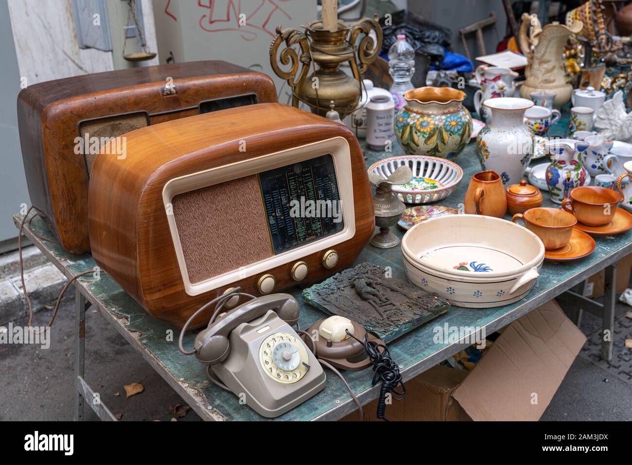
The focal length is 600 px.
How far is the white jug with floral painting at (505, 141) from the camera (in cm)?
176.4
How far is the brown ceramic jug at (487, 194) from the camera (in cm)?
157.7
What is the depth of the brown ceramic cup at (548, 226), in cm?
147.7
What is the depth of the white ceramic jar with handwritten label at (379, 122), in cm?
209.2
